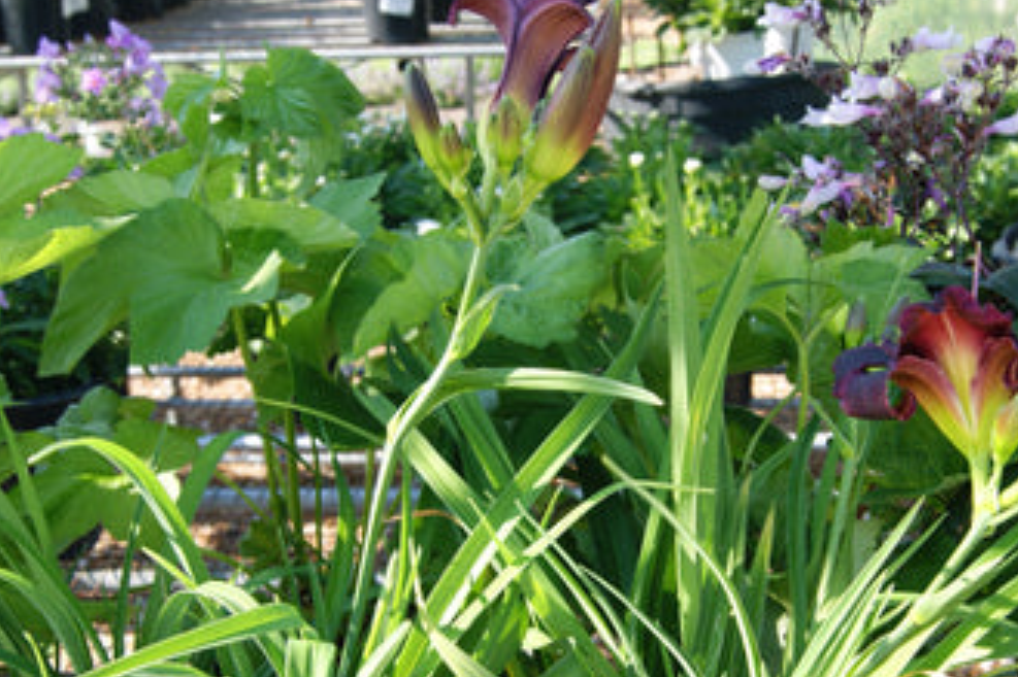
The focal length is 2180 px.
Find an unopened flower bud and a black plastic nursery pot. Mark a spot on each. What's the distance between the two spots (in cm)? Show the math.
Unopened flower bud: pixel (577, 103), depth ≈ 93.0 cm
Black plastic nursery pot: pixel (731, 103), depth ≈ 339.6 cm
Offset in the image plane ≈ 53.5 cm
Depth offset = 339.6 - 93.0 = 246.6 cm
Distance = sqrt(offset in the image plane^2 + depth offset^2) = sqrt(53.5^2 + 246.6^2) = 252.3 cm
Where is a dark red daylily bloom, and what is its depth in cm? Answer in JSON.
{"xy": [994, 381], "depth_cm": 89.9}
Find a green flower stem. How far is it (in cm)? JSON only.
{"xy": [416, 415], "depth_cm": 94.6}
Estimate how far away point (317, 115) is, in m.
1.242
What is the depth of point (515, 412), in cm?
119.9
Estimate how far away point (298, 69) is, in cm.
125.6
